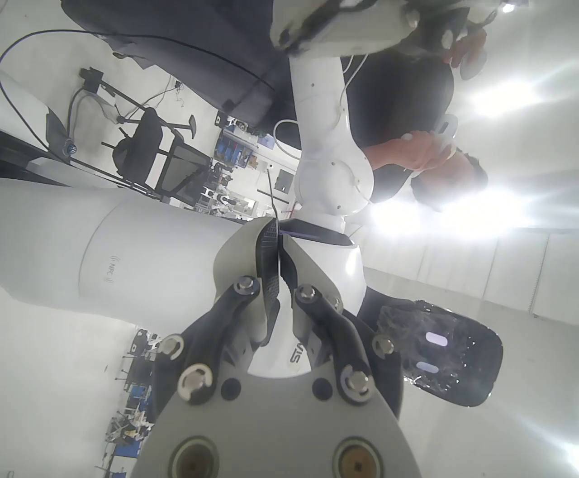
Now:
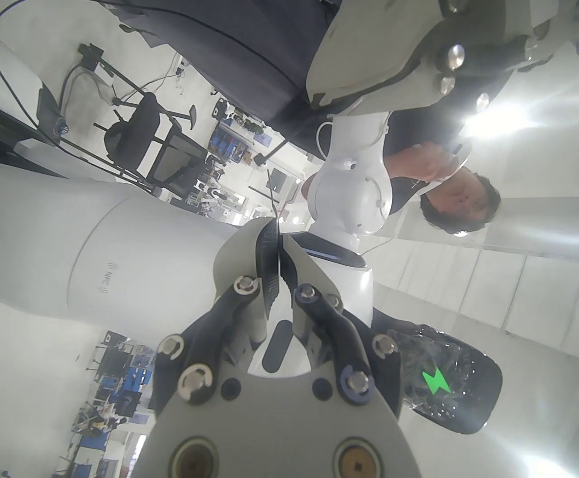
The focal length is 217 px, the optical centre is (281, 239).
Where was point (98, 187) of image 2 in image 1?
[99, 192]
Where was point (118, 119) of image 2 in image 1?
[124, 136]
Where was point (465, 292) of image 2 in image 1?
[487, 277]
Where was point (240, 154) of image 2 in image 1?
[246, 158]
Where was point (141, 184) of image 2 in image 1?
[150, 195]
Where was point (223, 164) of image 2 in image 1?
[230, 170]
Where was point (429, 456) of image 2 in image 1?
[460, 447]
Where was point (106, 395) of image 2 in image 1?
[137, 404]
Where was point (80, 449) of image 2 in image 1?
[114, 458]
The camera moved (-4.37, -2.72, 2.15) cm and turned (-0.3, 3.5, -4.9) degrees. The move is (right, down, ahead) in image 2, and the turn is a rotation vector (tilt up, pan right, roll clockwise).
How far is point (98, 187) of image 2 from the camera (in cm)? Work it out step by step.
Match in image 1: (99, 192)
Lens distortion: too large to triangulate
Estimated depth ≈ 27.3 cm
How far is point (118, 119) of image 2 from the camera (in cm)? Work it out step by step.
Match in image 1: (124, 136)
Lens distortion: too large to triangulate
Estimated depth ≈ 142.1 cm
